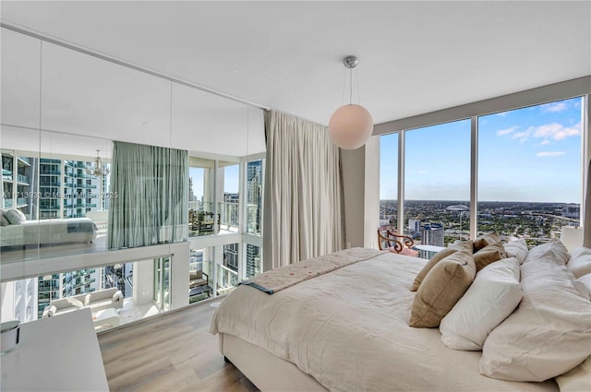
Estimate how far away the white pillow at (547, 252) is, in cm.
170.0
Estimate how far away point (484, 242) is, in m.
1.904
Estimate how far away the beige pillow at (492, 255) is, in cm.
156.1
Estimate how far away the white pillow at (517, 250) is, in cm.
192.8
